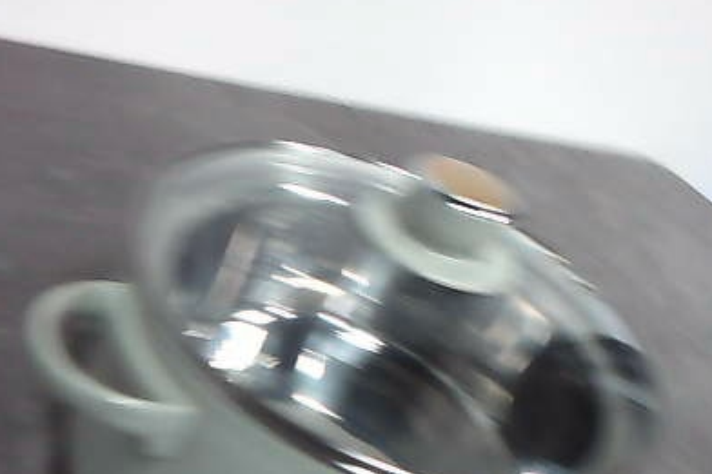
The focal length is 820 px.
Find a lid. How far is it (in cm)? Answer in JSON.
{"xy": [524, 367], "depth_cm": 43.3}
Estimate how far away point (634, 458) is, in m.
0.334
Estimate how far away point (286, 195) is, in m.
0.410
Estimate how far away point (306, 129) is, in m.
0.813
